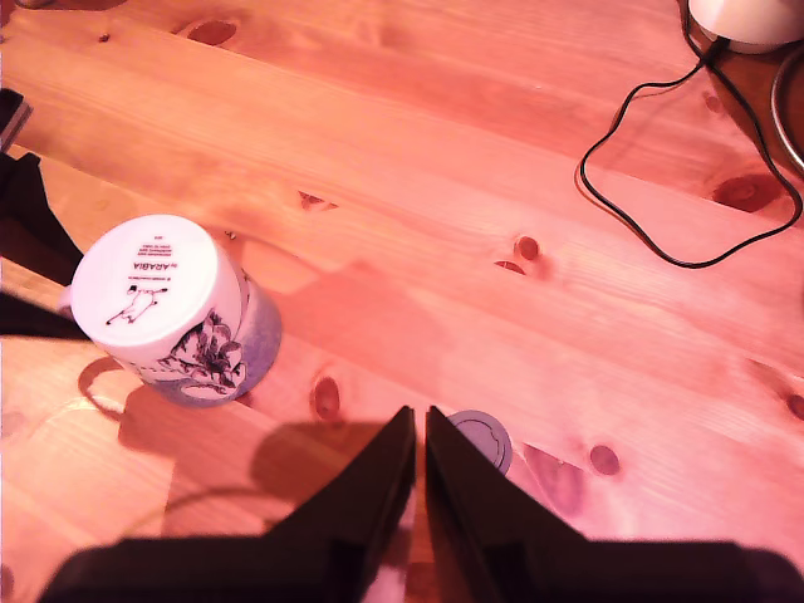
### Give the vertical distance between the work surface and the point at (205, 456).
Measured up from the work surface, the point at (205, 456) is at 0.0 cm.

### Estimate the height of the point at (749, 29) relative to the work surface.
Relative to the work surface, the height of the point at (749, 29) is 2.2 cm.

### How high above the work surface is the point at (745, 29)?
The point at (745, 29) is 2.1 cm above the work surface.

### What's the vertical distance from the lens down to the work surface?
The lens's height over the work surface is 30.8 cm.

